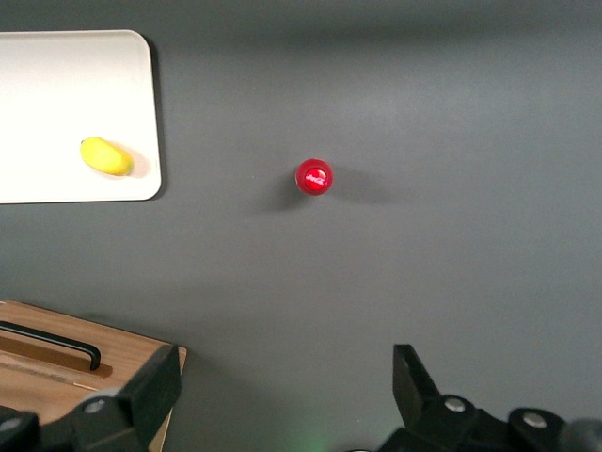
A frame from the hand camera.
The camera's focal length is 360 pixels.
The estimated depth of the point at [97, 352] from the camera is 527mm.
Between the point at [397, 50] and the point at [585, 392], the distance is 721mm.
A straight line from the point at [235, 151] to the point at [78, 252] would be 332mm long.
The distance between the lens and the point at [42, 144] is 600mm.
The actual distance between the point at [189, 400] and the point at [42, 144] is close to 522mm.
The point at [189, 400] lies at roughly 681mm from the camera.
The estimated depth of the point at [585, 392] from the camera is 685mm.
